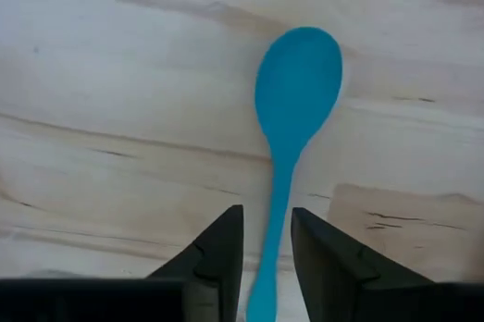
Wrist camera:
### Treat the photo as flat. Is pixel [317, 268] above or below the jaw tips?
below

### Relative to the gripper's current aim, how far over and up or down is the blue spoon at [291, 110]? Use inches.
0.5 in right; 1.2 in up

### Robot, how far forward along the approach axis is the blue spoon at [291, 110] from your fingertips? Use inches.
1.8 in

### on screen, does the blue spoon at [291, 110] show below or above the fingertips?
above

